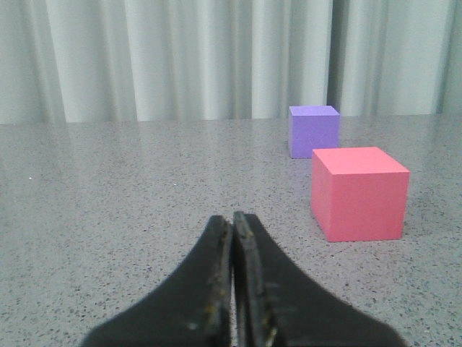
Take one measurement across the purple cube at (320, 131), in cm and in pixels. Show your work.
Real size ≈ 6.3 cm
Endpoints: (289, 131), (338, 131)
Size in pixels = 338 − 289 = 49 px
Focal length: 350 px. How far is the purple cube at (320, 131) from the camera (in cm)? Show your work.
Depth = focal length × real size / size in pixels = 350 × 6.3 / 49 = 45.0 cm
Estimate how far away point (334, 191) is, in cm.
27.5
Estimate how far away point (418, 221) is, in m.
0.317
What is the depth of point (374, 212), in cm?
28.2
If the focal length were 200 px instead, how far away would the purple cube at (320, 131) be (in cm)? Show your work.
Depth = focal length × real size / size in pixels = 200 × 6.3 / 49 = 25.7 cm
